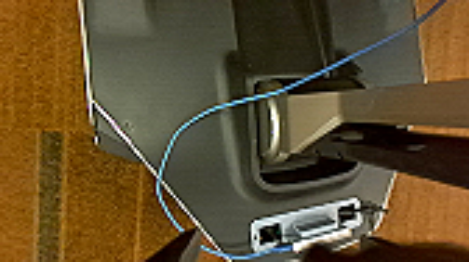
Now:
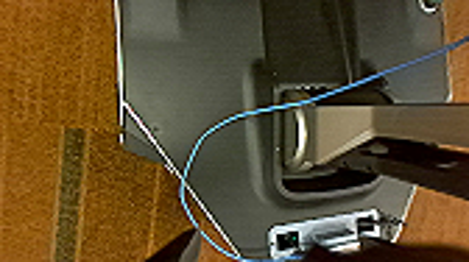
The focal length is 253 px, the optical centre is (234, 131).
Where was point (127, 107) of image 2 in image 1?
[95, 105]
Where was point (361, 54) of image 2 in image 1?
[336, 43]
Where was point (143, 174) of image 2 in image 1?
[125, 175]
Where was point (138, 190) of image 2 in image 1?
[121, 192]
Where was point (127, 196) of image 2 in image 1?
[109, 199]
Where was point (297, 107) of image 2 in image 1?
[270, 97]
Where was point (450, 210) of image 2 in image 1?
[435, 196]
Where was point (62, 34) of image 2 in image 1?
[32, 35]
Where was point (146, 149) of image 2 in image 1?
[117, 146]
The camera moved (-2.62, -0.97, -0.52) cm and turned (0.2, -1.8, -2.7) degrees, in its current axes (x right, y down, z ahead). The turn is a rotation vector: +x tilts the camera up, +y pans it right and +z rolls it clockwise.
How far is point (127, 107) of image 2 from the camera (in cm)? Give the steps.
Match in image 1: (95, 105)
Lens distortion: small
Corrected for the turn = (95, 105) rotated by (-0.2, 1.8, 2.7) degrees = (107, 100)
Parallax in x = 107 − 127 = -20 px
Pixels from centre = 107 − 234 = -127 px
Depth = (focal length × move right − pixels from centre × move ahead) ÷ parallax = (253 × (-2.62) − (-127) × (-0.52)) ÷ (-20) = (-662.86 − 66.04) ÷ (-20) = -728.9 ÷ (-20) = 36.4 cm
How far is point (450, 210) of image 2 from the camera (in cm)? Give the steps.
Match in image 1: (435, 196)
Lens distortion: small
Corrected for the turn = (435, 196) rotated by (-0.2, 1.8, 2.7) degrees = (445, 208)
Parallax in x = 445 − 450 = -5 px, too small to triangulate
Depth ≈ 95.3 cm
